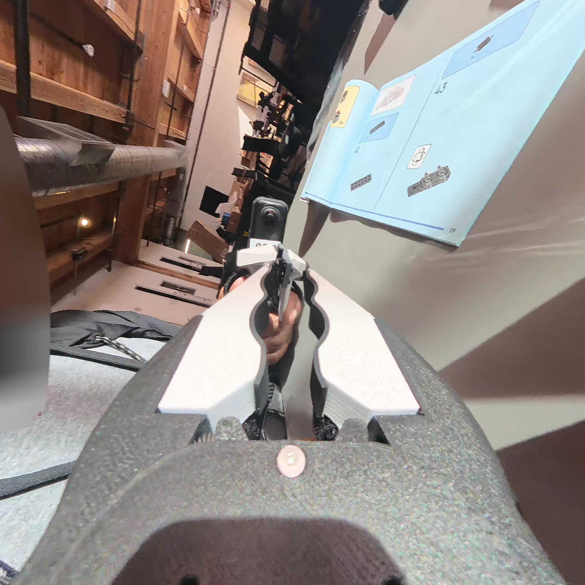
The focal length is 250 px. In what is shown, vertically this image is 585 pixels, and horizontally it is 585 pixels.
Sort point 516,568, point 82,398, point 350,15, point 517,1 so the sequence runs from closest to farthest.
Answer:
point 516,568 < point 517,1 < point 82,398 < point 350,15

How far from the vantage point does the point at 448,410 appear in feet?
0.213

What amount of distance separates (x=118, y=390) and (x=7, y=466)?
0.073 m

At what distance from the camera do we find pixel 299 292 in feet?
1.009

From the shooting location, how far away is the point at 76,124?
3.587 metres

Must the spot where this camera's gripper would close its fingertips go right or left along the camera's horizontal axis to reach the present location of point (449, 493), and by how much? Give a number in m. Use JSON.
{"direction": "right", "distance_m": 0.031}

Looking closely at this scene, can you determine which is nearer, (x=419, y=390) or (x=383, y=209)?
(x=419, y=390)

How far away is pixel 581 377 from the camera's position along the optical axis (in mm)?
77

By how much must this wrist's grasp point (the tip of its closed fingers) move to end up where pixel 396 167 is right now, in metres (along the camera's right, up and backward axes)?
(0.086, 0.087, -0.047)

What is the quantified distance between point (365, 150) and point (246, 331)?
24.9 cm

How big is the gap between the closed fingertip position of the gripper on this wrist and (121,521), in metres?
0.126

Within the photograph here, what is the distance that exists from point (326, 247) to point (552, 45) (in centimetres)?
20.3

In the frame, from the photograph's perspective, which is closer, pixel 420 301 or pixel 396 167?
pixel 420 301

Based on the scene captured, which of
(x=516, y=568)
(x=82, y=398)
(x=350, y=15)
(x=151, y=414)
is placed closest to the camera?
(x=516, y=568)

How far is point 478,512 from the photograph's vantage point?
4.5cm

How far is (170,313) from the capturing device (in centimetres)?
488.9

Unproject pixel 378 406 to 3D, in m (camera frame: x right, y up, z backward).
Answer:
(0.023, -0.030, -0.065)

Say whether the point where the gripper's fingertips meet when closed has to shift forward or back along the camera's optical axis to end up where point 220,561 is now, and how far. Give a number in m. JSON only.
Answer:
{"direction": "back", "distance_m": 0.114}

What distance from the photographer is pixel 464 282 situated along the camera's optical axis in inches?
4.78

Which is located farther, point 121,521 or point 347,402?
point 347,402

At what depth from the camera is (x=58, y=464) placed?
156mm

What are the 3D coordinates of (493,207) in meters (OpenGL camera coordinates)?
(0.096, 0.041, -0.118)

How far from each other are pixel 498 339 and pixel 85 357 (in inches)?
12.46

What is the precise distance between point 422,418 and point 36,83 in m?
4.359

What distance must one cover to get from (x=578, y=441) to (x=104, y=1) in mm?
5433

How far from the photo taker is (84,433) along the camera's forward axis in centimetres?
17.4

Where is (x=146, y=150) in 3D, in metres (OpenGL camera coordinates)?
(-2.509, 2.436, -4.224)
